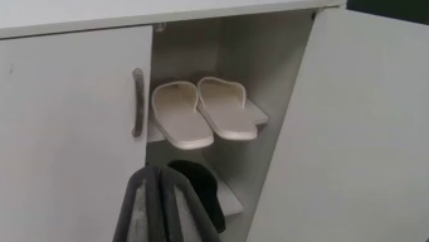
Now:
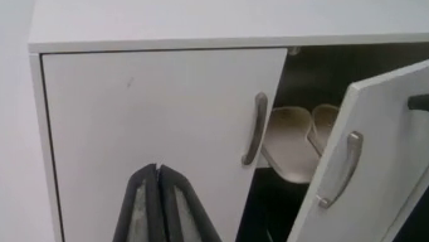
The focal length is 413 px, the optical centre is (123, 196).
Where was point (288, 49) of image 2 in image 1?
[154, 26]
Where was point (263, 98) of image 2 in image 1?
[139, 74]
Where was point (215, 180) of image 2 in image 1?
[112, 156]
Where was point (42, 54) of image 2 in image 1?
out of view
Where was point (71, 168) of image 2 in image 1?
out of view
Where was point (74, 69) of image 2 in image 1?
out of view
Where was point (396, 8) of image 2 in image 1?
out of view
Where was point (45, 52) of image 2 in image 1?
out of view
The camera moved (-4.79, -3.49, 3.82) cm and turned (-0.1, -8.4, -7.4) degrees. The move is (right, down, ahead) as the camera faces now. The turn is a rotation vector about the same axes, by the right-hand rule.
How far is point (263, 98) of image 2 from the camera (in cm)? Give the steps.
Match in image 1: (139, 74)
Lens distortion: small
Corrected for the turn = (139, 74) rotated by (0.1, 8.4, 7.4) degrees = (216, 78)
Shift in x = 216 − 263 = -47 px
Pixels from centre = 216 − 123 = 93 px
Depth = (focal length × move right − pixels from centre × move ahead) ÷ shift = (413 × (-4.79) − 93 × 3.82) ÷ (-47) = (-1978.27 − 355.26) ÷ (-47) = -2333.53 ÷ (-47) = 49.6 cm
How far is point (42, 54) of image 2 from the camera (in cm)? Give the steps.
Match in image 1: out of view, so can't triangulate
Estimated depth ≈ 43.4 cm
